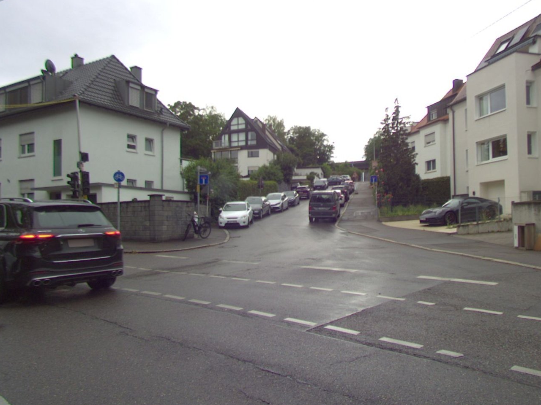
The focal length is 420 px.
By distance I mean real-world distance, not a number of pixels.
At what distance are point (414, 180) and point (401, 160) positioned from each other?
211 centimetres

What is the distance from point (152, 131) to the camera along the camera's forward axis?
97.5 ft

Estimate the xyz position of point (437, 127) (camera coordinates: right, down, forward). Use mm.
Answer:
(17478, -7626, 42929)

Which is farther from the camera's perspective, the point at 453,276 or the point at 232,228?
the point at 232,228

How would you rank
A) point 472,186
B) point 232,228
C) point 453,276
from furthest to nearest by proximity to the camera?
point 472,186 > point 232,228 > point 453,276

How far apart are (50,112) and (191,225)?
14.4 meters

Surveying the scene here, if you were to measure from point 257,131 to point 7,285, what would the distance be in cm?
6727

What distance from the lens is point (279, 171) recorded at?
5373cm

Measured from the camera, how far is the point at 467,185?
30520 millimetres

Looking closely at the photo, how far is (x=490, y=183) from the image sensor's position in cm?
2696

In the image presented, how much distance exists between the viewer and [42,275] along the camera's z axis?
625 centimetres

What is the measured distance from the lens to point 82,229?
6669 mm

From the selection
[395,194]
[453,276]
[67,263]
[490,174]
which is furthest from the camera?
[395,194]

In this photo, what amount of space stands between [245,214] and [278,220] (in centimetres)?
605

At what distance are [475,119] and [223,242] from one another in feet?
63.9

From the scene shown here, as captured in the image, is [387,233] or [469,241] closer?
[469,241]

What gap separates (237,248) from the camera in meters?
16.1

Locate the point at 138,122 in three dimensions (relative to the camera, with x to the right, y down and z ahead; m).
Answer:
(-8.74, -5.17, 28.76)

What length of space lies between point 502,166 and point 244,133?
4904cm

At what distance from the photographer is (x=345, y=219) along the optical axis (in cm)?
2943

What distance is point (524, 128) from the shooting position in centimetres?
2397

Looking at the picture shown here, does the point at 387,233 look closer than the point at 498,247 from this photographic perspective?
No

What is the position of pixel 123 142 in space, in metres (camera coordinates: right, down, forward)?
(-9.35, -3.73, 27.67)
